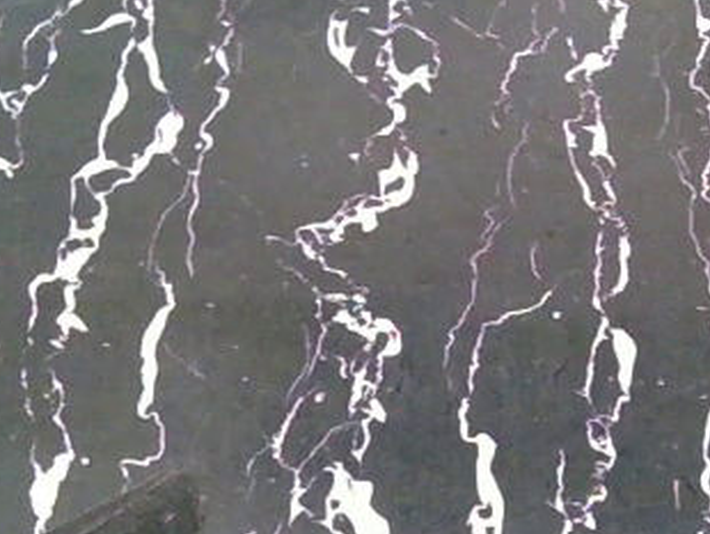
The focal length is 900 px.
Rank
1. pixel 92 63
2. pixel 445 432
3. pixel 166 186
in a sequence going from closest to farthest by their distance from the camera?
pixel 445 432, pixel 166 186, pixel 92 63

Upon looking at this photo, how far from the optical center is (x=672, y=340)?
0.366 metres

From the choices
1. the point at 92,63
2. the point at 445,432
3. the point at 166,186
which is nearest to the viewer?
the point at 445,432

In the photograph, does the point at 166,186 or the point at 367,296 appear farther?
the point at 166,186

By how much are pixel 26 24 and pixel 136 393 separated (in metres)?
0.190

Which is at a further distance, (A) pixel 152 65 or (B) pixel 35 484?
(A) pixel 152 65

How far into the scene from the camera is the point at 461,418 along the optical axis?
365 millimetres

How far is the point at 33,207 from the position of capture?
0.423m

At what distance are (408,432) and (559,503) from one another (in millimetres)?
68

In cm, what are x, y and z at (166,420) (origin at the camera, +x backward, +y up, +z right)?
(-38.0, -6.4, -7.7)

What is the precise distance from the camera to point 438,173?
406 mm

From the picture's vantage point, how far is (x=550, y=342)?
37.2 centimetres

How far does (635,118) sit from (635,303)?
0.291 feet

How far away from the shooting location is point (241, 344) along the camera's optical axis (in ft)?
1.274

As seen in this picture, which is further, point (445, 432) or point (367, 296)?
point (367, 296)

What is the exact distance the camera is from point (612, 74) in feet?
1.359

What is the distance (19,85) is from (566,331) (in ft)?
0.898

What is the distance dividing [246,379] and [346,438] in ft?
0.163

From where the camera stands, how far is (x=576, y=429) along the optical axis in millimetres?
358

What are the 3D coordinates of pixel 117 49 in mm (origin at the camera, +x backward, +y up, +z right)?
(-448, 98, -107)

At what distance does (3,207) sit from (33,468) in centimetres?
11.9

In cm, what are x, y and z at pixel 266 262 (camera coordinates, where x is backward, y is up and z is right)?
(-40.0, 0.1, -3.7)

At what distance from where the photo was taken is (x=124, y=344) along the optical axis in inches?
15.53
